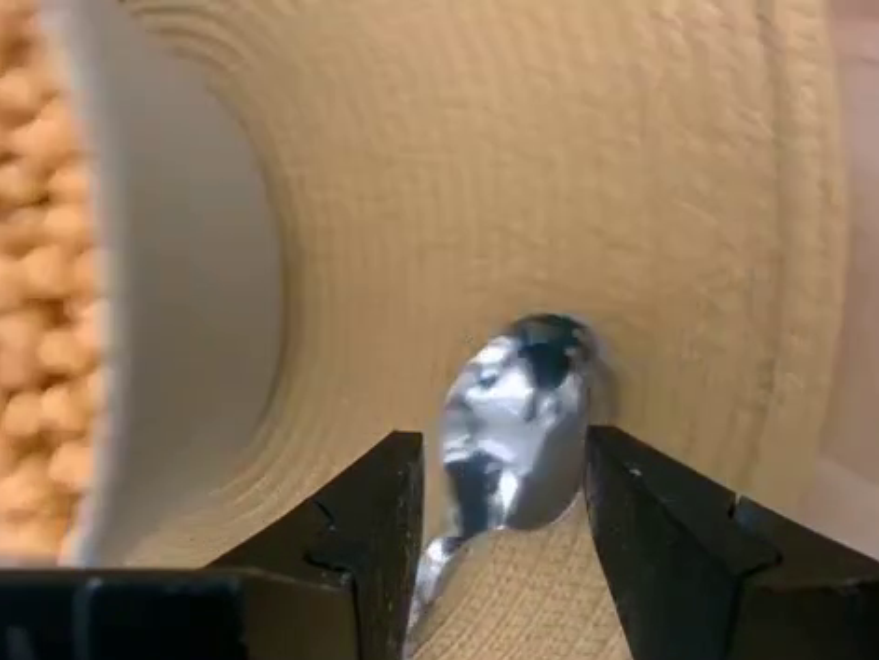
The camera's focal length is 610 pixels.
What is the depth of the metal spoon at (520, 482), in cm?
11.9
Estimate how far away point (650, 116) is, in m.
0.113
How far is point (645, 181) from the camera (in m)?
0.114
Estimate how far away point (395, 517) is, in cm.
7.9
